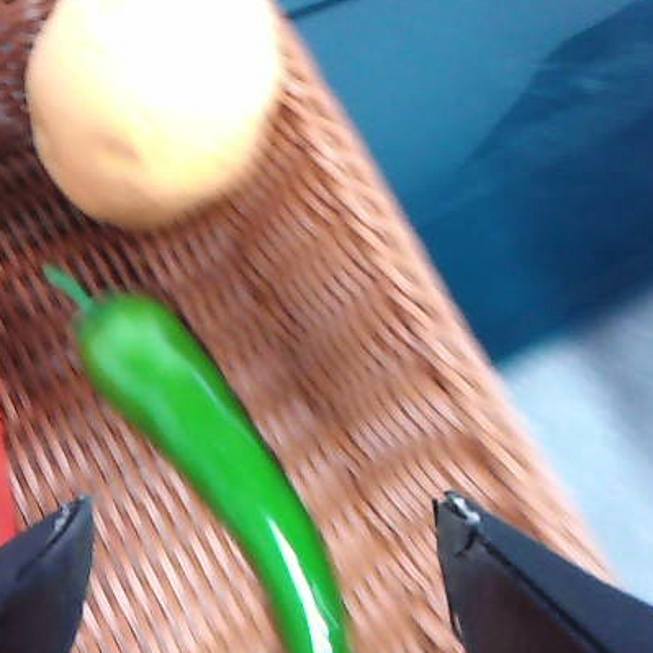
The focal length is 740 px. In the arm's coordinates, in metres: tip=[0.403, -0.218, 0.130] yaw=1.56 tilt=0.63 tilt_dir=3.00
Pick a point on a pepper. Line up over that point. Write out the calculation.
Pepper: at (225, 452)
Spot straight below the gripper: (241, 539)
Offset right in the image ≈ -0.005 m
Offset up in the image ≈ 0.025 m
Image right, in the arm's axes = (cos(yaw), sin(yaw)) = (cos(1.56), sin(1.56)) = (0.011, 1.000)
Image up, in the arm's axes = (-sin(yaw), cos(yaw)) = (-1.000, 0.011)
Move = offset right × image right + offset up × image up = -0.005 × (0.011, 1.000) + 0.025 × (-1.000, 0.011) = (-0.025, -0.005) m
Target = tip + move = (0.403, -0.218) + (-0.025, -0.005) = (0.378, -0.223) m
Length of the move = √((-0.025)² + (-0.005)²) = 0.025 m
Lined up before the move (within 0.02 m)? 0.025 ≥ 0.02, so no
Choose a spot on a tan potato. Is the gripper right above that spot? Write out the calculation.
Tan potato: at (154, 92)
Spot straight below the gripper: (241, 539)
Offset right in the image ≈ -0.024 m
Offset up in the image ≈ 0.110 m
Image right, in the arm's axes = (cos(yaw), sin(yaw)) = (cos(1.56), sin(1.56)) = (0.011, 1.000)
Image up, in the arm's axes = (-sin(yaw), cos(yaw)) = (-1.000, 0.011)
Move = offset right × image right + offset up × image up = -0.024 × (0.011, 1.000) + 0.110 × (-1.000, 0.011) = (-0.110, -0.023) m
Target = tip + move = (0.403, -0.218) + (-0.110, -0.023) = (0.293, -0.241) m
Length of the move = √((-0.110)² + (-0.023)²) = 0.112 m
Lined up (within 0.02 m)? 0.112 ≥ 0.02, so no
